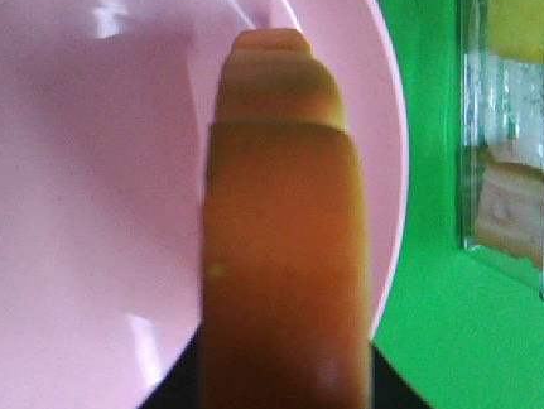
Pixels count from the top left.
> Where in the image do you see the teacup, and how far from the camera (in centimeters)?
I don't see any teacup in this image.
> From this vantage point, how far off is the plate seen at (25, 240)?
The depth is 16.5 centimeters.
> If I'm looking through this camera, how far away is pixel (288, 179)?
Depth: 6.6 centimeters.
